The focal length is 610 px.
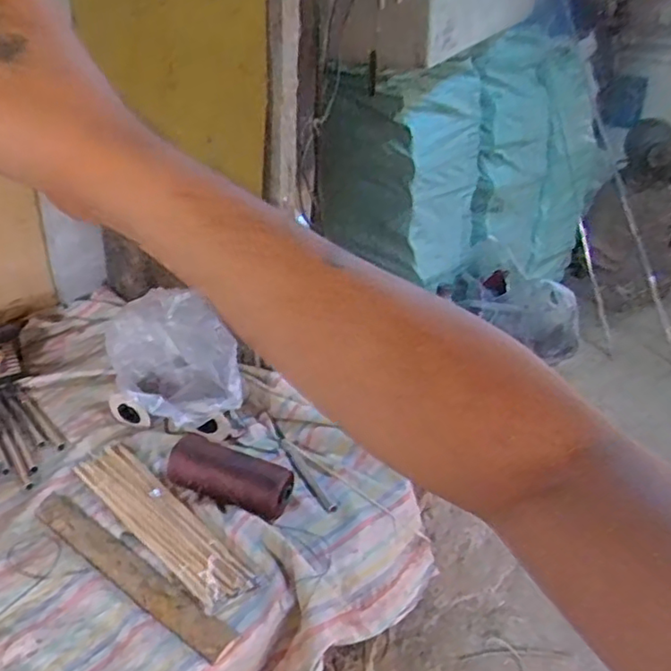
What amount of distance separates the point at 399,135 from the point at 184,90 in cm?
45.8

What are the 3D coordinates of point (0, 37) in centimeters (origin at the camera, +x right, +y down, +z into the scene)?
(-12.2, -10.9, 22.4)

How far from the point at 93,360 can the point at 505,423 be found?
34.77 inches

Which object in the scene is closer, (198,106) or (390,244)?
(198,106)

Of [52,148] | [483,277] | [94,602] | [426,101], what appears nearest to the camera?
[52,148]

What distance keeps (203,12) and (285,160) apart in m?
0.21

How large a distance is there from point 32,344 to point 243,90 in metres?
0.60

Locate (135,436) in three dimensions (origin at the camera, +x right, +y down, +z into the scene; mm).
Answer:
(-279, 140, 855)

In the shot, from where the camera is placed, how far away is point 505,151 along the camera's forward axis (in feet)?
4.26

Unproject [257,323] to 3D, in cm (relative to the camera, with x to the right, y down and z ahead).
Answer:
(-3.5, -0.5, 27.5)

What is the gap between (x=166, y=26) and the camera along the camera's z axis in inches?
31.87

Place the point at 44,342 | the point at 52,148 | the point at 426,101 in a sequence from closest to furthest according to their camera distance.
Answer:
the point at 52,148 → the point at 44,342 → the point at 426,101

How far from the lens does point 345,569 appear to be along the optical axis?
0.71 m

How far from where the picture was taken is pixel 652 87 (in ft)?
6.29

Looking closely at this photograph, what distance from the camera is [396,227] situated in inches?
49.54

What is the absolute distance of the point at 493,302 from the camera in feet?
4.19

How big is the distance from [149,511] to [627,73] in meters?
2.09

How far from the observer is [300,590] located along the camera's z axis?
66.0 cm

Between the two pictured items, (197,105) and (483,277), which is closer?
(197,105)

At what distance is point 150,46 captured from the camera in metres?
0.84

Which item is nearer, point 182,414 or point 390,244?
point 182,414

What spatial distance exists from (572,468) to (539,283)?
96.4 cm

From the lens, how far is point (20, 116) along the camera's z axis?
221mm
